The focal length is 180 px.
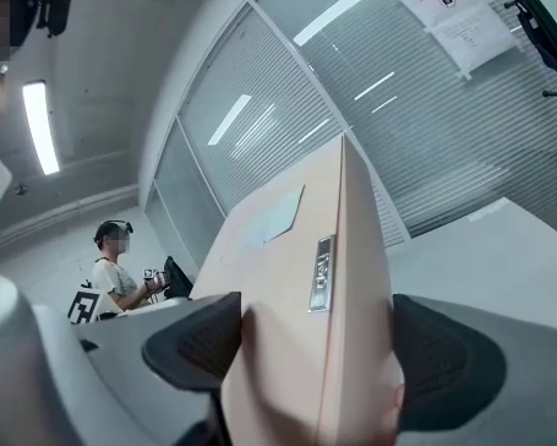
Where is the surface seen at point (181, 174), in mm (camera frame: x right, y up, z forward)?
(-924, 436, 1659)

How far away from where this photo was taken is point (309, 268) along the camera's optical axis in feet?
0.292

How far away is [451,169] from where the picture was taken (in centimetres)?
50.3

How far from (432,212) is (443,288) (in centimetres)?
40.5

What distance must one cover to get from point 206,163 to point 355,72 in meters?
1.179

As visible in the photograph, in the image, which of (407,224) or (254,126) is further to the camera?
(254,126)

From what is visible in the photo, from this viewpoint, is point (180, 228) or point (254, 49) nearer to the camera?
point (254, 49)

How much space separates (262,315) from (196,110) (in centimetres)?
158.4

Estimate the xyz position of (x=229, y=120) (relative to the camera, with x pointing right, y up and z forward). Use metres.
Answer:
(-0.329, 0.636, 1.073)

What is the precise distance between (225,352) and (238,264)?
0.066 m

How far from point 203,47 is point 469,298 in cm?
187.0

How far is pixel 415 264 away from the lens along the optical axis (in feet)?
1.709

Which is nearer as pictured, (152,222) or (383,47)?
(383,47)

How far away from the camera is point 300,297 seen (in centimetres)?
8.2

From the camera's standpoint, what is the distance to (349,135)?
2.262ft

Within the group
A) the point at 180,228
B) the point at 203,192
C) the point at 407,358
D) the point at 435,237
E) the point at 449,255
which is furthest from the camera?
the point at 180,228

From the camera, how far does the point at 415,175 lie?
1.971ft

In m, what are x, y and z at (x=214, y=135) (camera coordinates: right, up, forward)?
(-0.460, 0.596, 1.201)

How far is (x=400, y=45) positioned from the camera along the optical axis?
0.421 m

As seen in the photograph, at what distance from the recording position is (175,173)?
173.6 cm

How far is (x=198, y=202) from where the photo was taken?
1623mm

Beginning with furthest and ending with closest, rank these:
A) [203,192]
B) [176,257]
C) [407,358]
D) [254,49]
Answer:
[176,257]
[203,192]
[254,49]
[407,358]

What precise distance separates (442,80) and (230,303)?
2.889 feet
